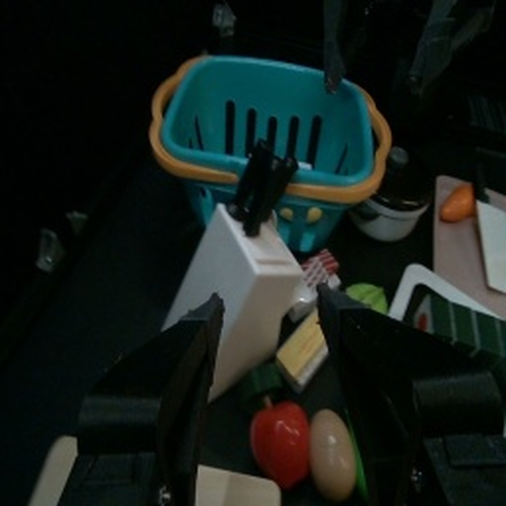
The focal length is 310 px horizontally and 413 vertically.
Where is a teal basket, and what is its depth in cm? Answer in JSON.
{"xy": [218, 109], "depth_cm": 44.9}
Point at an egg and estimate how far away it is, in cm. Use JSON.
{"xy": [333, 463], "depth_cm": 25.9}
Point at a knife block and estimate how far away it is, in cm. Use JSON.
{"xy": [257, 277], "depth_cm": 24.4}
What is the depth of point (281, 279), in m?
0.266
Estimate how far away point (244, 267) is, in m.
0.251
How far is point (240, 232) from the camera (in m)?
0.261
